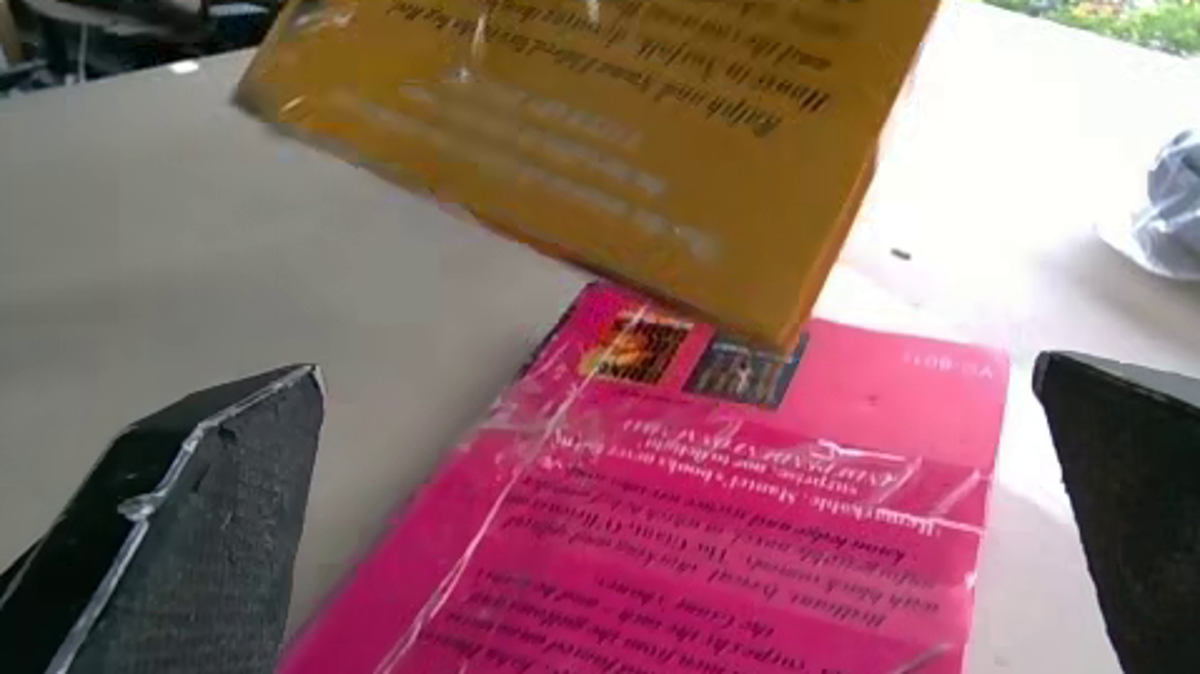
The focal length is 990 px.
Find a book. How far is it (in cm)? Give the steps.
Location: (652, 647)
Endpoints: (362, 568), (961, 662)
Apparent size = sqrt((961 - 362)^2 + (662 - 568)^2) = 606 px
True size ≈ 14.8 cm
Depth = focal length * true size / apparent size = 990 * 14.8 / 606 = 24.2 cm
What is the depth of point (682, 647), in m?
0.231
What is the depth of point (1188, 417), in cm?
7.6
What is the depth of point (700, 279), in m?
0.202
